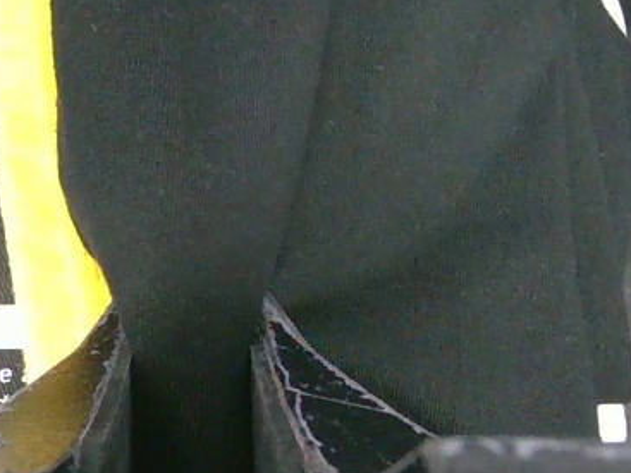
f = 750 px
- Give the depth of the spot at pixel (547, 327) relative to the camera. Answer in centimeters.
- Roughly 18.8cm.
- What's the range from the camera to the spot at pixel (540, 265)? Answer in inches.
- Roughly 7.5in.
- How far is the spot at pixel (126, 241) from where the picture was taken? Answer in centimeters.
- Roughly 13.9cm.
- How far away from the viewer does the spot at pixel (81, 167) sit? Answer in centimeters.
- Roughly 13.9cm.
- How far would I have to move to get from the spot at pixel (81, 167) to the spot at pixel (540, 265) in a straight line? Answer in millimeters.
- Roughly 114mm.
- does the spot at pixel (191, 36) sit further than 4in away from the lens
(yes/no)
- Yes.
